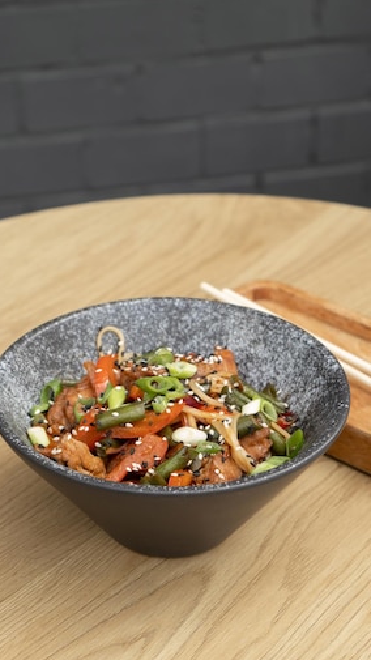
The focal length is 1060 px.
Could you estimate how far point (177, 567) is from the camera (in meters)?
0.97

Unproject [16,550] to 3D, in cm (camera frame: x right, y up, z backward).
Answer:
(-16, -20, -99)

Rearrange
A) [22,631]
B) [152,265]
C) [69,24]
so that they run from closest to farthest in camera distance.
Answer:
[22,631], [152,265], [69,24]

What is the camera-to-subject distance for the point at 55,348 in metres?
1.08

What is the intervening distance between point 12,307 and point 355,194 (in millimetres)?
1586

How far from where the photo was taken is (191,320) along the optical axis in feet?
3.70

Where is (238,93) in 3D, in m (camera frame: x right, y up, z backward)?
(0.13, 0.58, -2.60)

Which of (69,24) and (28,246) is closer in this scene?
(28,246)

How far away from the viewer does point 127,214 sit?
1675 millimetres

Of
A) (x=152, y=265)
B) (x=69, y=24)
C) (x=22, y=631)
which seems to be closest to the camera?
(x=22, y=631)

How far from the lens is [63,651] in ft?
2.87

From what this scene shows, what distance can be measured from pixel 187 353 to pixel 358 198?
5.83 ft

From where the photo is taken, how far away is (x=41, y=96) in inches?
97.0

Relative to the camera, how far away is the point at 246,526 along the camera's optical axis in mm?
1015

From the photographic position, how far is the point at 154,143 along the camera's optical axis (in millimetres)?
2585

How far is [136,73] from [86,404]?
1.65 meters

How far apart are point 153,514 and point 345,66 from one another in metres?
2.00

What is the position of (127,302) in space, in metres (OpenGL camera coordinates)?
(-0.06, 0.03, -1.12)

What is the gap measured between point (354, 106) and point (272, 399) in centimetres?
181

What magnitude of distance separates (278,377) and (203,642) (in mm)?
291

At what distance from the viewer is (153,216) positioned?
5.48 ft

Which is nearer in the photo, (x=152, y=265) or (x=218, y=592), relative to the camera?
(x=218, y=592)

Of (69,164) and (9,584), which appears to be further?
(69,164)
